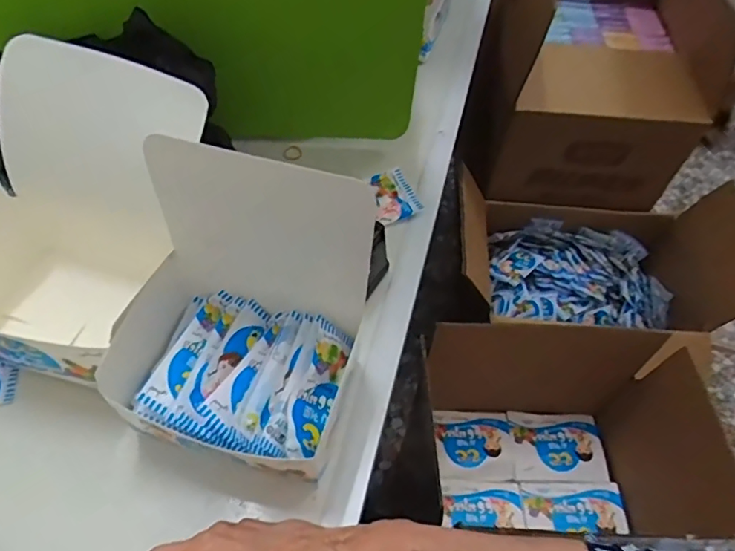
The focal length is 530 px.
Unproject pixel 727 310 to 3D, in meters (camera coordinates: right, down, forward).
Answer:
(0.648, 0.062, 0.963)

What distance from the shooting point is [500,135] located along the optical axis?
3.140 feet

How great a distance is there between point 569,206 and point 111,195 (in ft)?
2.811

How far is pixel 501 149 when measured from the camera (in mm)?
968

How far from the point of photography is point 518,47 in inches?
33.81

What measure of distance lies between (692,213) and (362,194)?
0.898 m

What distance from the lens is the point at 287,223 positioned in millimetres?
324

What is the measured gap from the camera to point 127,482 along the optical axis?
380mm

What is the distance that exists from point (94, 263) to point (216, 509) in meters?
0.224

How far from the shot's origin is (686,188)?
59.57 inches

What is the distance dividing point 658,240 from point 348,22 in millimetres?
821

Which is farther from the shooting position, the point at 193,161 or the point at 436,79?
the point at 436,79

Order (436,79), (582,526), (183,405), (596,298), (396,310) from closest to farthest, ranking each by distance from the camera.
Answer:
(183,405)
(396,310)
(436,79)
(582,526)
(596,298)

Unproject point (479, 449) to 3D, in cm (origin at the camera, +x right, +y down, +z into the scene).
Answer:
(17.1, 26.5, 81.4)

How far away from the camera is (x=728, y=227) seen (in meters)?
0.917

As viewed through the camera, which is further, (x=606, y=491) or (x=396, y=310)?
(x=606, y=491)

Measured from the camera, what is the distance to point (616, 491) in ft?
2.547

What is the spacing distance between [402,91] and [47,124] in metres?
0.307

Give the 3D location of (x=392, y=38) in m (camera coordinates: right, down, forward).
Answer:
(0.023, -0.219, 0.492)

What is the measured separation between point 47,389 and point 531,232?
2.961 feet

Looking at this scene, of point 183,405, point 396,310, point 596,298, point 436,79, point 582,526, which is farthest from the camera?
point 596,298

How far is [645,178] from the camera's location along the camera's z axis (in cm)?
102.2

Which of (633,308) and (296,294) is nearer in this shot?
(296,294)
